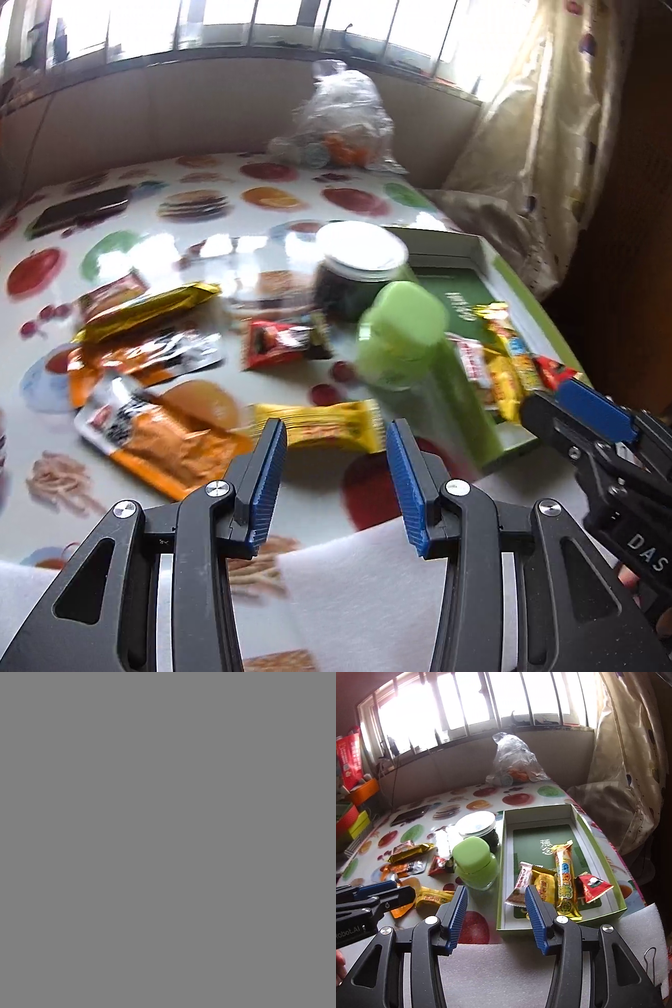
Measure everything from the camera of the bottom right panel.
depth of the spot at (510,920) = 18.0cm
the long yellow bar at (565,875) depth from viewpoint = 19.1cm
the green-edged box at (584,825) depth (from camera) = 25.4cm
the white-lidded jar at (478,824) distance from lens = 26.0cm
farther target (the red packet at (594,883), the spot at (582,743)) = The spot at (582,743)
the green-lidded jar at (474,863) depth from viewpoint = 19.1cm
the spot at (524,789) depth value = 51.9cm
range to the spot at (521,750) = 46.1cm
